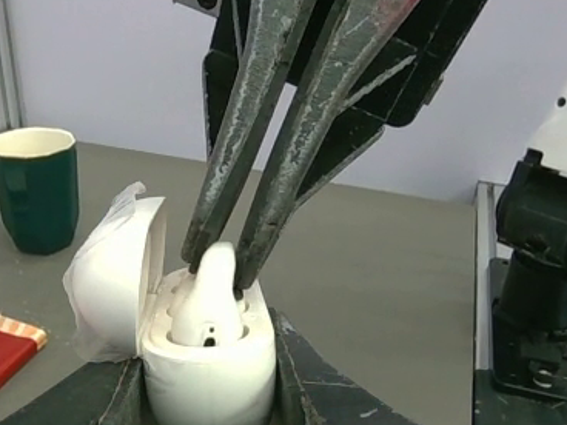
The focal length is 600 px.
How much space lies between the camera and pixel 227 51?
0.527 ft

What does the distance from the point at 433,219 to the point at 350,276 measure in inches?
7.00

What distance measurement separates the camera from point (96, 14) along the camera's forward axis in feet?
2.823

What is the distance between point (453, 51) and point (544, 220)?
34.6cm

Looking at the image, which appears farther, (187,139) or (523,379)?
(187,139)

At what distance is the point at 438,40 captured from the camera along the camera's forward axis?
0.158 m

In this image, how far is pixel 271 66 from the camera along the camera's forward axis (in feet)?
0.376

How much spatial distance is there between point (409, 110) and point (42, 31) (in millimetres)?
865

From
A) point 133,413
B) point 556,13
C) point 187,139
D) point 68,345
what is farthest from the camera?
point 187,139

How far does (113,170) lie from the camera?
2.616 ft

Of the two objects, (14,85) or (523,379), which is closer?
(523,379)

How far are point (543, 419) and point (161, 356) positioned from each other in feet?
1.393

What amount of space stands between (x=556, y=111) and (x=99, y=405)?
45.6 cm

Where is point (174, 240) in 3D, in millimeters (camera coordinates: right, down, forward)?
(-118, 31, 640)

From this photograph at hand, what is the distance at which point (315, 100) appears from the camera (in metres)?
0.116

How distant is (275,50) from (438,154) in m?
0.747

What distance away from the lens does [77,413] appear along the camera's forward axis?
8.0 cm

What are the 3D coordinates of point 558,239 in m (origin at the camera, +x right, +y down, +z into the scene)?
(0.199, 0.020, 0.465)

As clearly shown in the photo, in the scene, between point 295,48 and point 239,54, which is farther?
point 239,54

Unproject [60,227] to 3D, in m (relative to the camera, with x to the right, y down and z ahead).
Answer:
(-0.224, 0.014, 0.585)

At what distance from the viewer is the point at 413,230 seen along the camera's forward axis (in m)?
0.705

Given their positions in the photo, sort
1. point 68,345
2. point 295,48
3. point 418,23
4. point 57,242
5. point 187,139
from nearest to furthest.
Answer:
point 295,48 < point 418,23 < point 68,345 < point 57,242 < point 187,139

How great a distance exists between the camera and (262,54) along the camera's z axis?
115 mm
